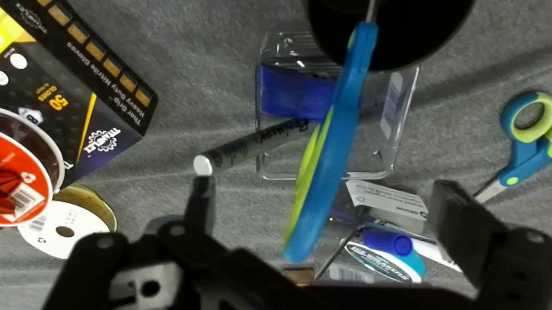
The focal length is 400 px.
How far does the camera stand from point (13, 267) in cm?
49.5

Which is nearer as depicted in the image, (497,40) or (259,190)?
(497,40)

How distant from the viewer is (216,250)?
0.11 metres

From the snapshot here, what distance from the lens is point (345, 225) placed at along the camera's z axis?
1.248 feet

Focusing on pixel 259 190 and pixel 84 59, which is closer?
pixel 84 59

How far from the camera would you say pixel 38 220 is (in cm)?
41.8

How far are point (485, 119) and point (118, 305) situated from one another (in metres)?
0.36

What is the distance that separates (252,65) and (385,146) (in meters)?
0.13

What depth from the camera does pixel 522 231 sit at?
0.12 m

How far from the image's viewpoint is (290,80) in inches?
10.59

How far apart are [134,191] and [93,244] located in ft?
1.09

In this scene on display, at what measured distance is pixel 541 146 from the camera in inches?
15.14

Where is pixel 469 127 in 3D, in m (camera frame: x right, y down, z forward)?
(0.176, -0.025, 0.380)

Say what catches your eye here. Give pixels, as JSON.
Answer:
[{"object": "clear box", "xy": [373, 134]}]

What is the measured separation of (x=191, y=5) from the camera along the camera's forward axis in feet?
0.99

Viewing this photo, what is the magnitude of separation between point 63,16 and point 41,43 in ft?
0.13

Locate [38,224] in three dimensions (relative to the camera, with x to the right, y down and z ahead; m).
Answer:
(-0.258, 0.076, 0.424)

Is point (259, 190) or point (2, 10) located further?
point (259, 190)
